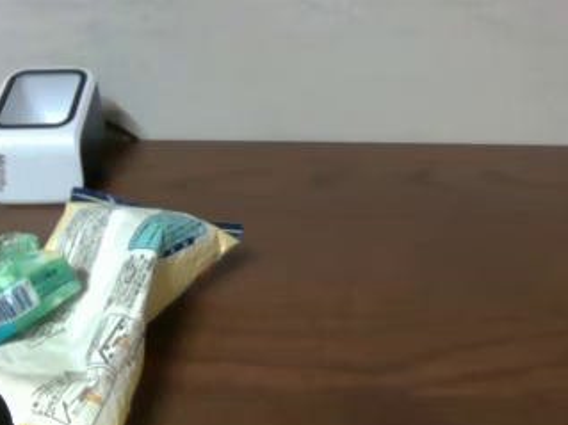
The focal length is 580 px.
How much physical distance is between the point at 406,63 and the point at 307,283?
27.5 centimetres

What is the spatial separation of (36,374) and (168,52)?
1.263 feet

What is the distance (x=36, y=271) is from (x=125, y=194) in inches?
8.45

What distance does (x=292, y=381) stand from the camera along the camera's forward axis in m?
0.319

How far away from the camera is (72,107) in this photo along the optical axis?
50.3 centimetres

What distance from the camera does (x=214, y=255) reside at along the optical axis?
0.376m

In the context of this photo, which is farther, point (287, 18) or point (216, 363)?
point (287, 18)

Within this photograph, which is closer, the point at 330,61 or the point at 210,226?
the point at 210,226

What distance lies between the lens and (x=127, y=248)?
13.12 inches

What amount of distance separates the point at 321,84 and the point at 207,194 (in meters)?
0.167

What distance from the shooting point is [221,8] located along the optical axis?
0.550 metres

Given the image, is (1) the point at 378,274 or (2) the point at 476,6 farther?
(2) the point at 476,6

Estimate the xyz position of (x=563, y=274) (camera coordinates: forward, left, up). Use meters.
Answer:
(0.395, -0.195, -0.043)

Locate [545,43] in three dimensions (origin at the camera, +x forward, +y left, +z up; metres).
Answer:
(0.542, -0.247, 0.159)

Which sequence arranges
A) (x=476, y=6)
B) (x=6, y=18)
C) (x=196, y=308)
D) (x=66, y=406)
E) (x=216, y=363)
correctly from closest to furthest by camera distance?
1. (x=66, y=406)
2. (x=216, y=363)
3. (x=196, y=308)
4. (x=476, y=6)
5. (x=6, y=18)

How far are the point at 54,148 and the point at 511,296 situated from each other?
367 millimetres

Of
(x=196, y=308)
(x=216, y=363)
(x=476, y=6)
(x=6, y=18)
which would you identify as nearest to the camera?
(x=216, y=363)

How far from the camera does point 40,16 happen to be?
1.863 feet

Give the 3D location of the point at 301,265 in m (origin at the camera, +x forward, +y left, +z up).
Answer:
(0.415, -0.013, -0.039)

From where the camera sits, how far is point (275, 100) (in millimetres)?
590

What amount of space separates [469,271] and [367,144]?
226 mm

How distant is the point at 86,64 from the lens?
0.588 metres

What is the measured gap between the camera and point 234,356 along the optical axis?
0.338 m
